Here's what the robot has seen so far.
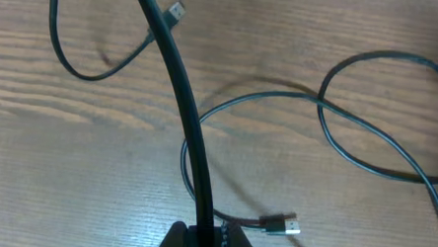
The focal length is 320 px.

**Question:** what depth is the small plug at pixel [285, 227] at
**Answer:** 307 millimetres

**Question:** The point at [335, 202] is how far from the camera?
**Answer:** 311 millimetres

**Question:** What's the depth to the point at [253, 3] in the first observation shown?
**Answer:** 315 millimetres

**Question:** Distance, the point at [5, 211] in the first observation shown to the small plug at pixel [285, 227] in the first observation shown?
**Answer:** 268 millimetres

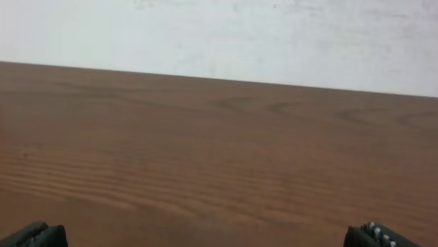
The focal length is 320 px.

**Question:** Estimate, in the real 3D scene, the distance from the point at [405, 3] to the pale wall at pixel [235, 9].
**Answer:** 280 millimetres

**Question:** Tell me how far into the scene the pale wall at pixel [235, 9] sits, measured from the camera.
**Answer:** 561 millimetres

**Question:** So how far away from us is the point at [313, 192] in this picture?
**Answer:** 365 millimetres

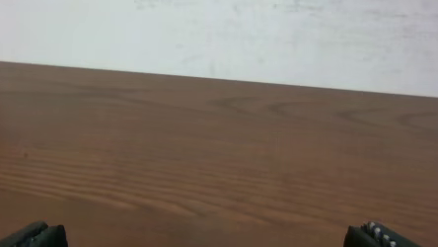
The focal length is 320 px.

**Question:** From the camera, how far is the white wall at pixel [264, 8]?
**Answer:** 556 millimetres

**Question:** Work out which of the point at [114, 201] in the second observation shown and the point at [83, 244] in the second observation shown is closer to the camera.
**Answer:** The point at [83, 244] in the second observation shown

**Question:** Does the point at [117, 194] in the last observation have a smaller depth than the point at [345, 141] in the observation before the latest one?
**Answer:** Yes

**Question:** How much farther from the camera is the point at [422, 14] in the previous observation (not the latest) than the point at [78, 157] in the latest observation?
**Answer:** 145 millimetres

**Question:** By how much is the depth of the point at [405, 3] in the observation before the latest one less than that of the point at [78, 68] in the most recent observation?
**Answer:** 103 millimetres

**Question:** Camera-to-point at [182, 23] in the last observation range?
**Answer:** 581 millimetres

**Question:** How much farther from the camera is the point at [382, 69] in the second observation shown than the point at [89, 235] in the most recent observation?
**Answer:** 298 millimetres

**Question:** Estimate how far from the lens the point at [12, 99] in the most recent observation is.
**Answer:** 518 millimetres

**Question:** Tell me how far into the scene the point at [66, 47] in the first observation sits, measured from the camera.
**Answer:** 304 millimetres

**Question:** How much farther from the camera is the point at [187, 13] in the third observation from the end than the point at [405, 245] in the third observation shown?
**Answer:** 233 millimetres

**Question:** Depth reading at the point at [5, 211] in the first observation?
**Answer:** 295 millimetres

